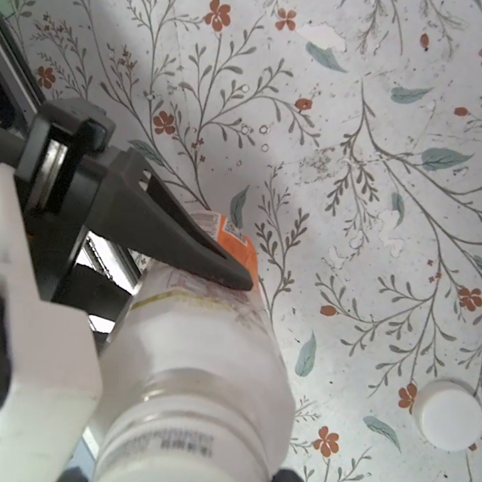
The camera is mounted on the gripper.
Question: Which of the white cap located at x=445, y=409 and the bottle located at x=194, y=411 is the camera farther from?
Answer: the white cap

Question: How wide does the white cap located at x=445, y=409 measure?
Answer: 40 mm

